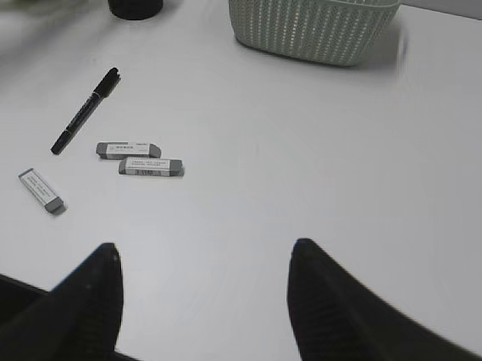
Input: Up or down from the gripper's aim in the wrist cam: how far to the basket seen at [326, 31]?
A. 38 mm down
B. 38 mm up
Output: B
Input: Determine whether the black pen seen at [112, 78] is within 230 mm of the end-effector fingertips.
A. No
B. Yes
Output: A
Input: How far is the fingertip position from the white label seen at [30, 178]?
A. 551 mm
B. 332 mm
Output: B
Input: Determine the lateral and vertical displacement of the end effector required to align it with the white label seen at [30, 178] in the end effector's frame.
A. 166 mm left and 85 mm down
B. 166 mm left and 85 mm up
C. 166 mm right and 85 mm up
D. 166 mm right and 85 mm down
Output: A
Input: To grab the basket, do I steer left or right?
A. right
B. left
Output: A
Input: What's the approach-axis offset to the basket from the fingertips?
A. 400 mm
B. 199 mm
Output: A
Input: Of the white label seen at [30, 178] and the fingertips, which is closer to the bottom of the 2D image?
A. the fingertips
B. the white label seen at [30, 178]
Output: A
